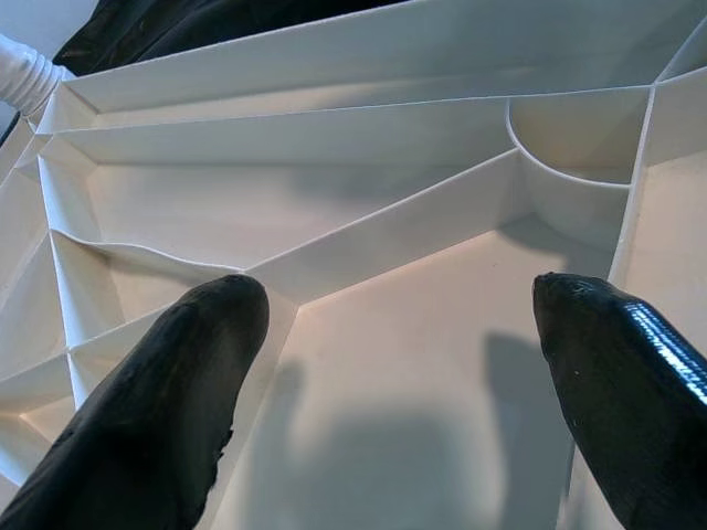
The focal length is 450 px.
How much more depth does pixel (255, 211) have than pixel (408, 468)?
~0.082 m.

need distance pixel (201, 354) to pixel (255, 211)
~0.146 m.

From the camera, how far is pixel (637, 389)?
~0.065 m.

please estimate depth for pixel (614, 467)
~0.072 m.

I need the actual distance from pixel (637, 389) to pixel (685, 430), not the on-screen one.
~0.009 m.

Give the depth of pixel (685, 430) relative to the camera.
~0.057 m.

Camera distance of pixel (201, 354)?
~0.072 m.

